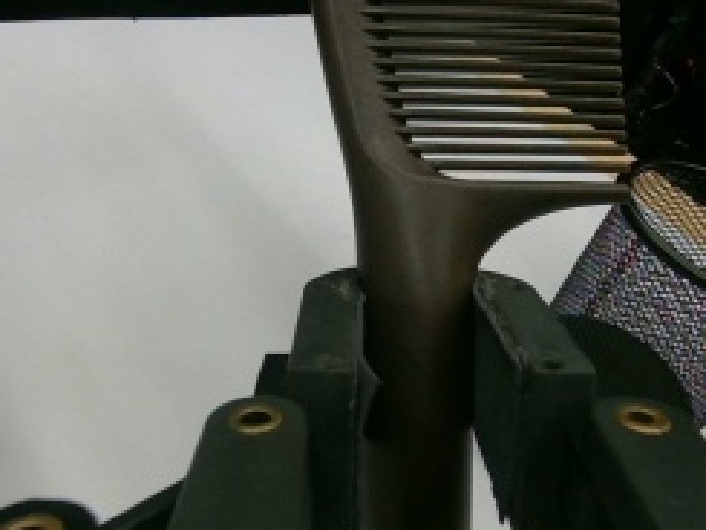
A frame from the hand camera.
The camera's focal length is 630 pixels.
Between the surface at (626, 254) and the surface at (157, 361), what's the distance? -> I'd say 7.0 inches.
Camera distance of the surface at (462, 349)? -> 3.3 inches or so.
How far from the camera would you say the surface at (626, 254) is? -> Estimated at 8.7 inches.
